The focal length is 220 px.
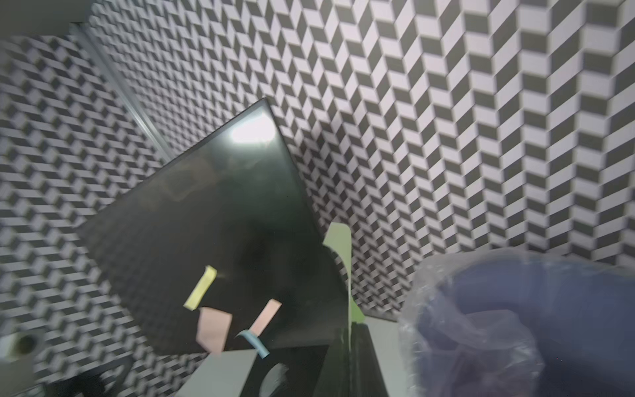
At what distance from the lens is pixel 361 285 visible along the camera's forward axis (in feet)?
2.019

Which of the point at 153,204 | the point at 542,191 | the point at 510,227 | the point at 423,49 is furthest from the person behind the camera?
the point at 153,204

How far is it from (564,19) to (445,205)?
0.249m

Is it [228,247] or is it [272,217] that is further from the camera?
[228,247]

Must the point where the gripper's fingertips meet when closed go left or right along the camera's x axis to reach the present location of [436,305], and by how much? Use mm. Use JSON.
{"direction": "right", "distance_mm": 128}

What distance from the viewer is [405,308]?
0.286 metres

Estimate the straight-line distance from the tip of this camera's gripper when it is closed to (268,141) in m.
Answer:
0.243

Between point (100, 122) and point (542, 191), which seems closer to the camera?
point (542, 191)

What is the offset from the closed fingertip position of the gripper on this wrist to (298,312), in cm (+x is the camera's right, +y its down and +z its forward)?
(-5.6, 11.1, 26.9)

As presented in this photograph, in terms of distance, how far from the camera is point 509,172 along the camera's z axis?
1.064 ft

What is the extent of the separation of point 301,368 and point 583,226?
619 mm

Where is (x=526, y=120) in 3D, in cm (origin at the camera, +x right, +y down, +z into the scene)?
(24.7, -10.4, 28.3)

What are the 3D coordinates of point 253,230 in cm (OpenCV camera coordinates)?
(-12.1, 3.4, 33.8)

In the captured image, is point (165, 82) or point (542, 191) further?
point (165, 82)

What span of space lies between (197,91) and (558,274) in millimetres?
718

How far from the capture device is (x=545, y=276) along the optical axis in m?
0.274

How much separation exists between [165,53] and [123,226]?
368 millimetres

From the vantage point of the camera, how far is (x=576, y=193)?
298 mm

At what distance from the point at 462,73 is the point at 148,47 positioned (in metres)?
0.663

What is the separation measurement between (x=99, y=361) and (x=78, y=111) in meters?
0.610

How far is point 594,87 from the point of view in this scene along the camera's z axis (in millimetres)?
241

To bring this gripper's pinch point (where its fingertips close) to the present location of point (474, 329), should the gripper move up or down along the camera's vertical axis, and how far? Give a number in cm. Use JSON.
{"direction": "down", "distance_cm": 8.9}

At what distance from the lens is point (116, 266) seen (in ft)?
1.639

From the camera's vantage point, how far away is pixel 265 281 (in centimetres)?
36.5

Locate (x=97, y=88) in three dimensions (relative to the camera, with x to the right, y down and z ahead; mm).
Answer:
(-647, -303, 611)

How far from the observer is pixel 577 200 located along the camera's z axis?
303 mm

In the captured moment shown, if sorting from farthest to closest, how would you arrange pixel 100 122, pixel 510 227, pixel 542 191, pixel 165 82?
1. pixel 100 122
2. pixel 165 82
3. pixel 510 227
4. pixel 542 191
